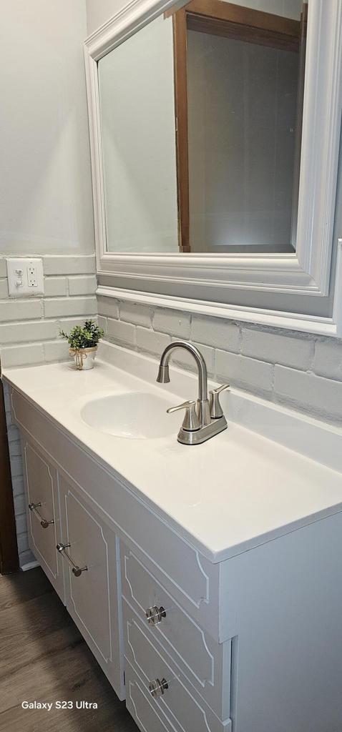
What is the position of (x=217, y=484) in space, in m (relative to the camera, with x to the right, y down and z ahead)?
(0.08, 0.20, 0.88)

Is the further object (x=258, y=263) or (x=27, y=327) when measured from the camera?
(x=27, y=327)

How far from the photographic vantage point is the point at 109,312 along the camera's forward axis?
1729 millimetres

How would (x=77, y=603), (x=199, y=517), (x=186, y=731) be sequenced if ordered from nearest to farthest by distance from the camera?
(x=199, y=517)
(x=186, y=731)
(x=77, y=603)

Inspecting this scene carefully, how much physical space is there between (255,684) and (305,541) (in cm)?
24

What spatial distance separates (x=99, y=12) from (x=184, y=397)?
1168 millimetres

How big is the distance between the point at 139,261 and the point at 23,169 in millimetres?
479

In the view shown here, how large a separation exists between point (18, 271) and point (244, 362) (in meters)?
0.85

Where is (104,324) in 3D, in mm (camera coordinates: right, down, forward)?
(-231, -145, 1774)

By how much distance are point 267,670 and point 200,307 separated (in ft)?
2.47

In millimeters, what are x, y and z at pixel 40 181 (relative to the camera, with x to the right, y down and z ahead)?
(-407, -574, 1599)

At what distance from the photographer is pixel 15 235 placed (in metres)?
1.59

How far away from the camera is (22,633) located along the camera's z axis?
5.07ft

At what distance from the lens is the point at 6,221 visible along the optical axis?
5.14ft

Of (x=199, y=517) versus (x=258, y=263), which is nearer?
(x=199, y=517)

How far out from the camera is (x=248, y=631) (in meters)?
0.77

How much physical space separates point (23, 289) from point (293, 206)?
3.22ft

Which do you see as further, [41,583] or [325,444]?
[41,583]

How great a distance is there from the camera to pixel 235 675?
30.6 inches

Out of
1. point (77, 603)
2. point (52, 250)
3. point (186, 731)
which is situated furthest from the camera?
point (52, 250)

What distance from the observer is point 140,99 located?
1.44 m

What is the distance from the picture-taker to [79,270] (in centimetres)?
173

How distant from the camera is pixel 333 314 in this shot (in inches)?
34.7
